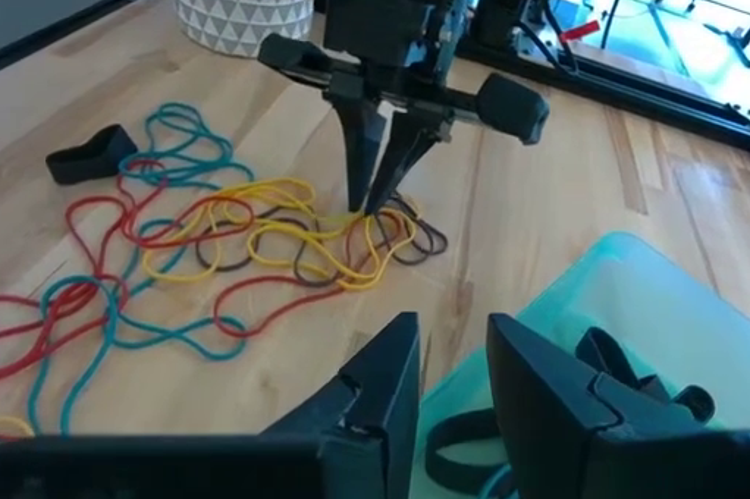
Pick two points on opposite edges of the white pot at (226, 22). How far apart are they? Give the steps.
Real size ≈ 11.8 cm
Opposite edges: (181, 26), (310, 26)
Apparent size = 310 − 181 = 129 px
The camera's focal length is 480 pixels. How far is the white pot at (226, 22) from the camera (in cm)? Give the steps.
Distance from the camera = focal length × real size / apparent size = 480 × 11.8 / 129 = 43.9 cm
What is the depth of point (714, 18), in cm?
371.0
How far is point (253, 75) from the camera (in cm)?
43.3
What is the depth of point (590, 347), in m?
0.29
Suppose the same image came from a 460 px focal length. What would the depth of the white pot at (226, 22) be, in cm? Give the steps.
Distance from the camera = focal length × real size / apparent size = 460 × 11.8 / 129 = 42.1 cm
